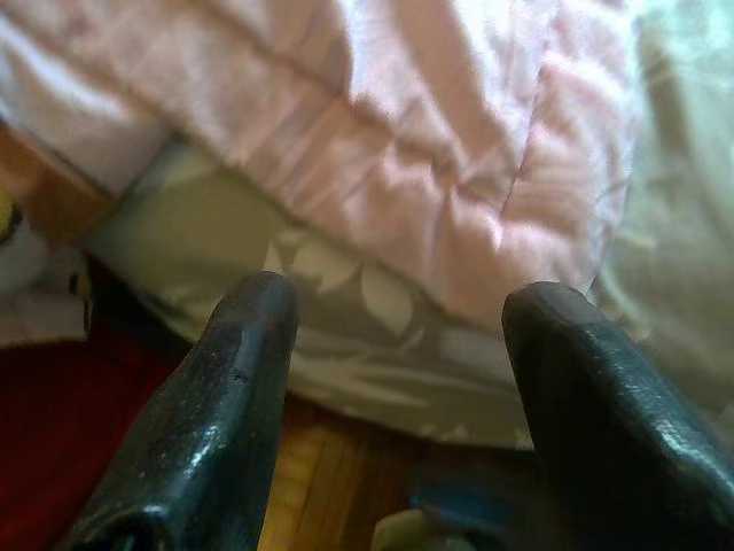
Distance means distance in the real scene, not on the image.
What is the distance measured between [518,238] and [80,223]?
20.1cm

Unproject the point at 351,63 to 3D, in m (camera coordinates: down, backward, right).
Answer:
(-0.092, -0.199, -0.008)

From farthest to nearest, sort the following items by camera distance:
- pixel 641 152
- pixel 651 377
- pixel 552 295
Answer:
pixel 641 152 → pixel 552 295 → pixel 651 377

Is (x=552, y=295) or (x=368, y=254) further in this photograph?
(x=368, y=254)

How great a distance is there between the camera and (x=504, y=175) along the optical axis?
192 mm

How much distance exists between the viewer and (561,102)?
20.0 cm

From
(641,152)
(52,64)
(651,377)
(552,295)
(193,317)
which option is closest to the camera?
(651,377)

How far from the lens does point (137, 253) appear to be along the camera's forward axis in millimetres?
253

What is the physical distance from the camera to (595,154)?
0.632 ft

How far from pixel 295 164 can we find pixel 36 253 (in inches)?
5.10

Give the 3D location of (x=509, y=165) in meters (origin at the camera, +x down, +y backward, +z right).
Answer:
(-0.046, -0.192, 0.058)

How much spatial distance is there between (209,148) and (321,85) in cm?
5.8

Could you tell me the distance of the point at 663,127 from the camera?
0.222 meters

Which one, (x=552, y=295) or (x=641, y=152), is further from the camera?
(x=641, y=152)

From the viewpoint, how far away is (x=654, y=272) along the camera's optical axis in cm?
20.5

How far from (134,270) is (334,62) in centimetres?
16.5

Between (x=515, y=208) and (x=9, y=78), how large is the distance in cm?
21.2

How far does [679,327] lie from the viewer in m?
0.205

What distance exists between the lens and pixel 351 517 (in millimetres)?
561

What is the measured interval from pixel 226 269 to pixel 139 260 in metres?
0.056

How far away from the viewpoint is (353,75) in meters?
0.199

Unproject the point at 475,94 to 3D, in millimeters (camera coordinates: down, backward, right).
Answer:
(-77, -197, 45)
